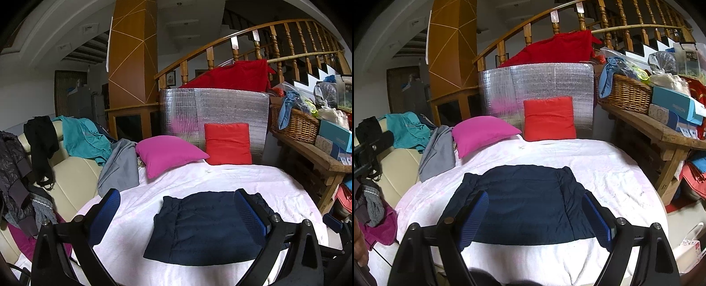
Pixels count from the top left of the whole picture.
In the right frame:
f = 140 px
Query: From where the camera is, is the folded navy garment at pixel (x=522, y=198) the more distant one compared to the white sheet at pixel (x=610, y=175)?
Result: No
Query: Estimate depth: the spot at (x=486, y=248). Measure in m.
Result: Approx. 0.289m
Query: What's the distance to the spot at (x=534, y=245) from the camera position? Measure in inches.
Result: Approx. 11.6in
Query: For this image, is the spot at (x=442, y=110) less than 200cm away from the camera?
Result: Yes
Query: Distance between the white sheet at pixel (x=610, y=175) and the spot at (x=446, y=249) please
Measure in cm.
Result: Approx. 62.5cm
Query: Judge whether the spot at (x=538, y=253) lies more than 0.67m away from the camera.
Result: No
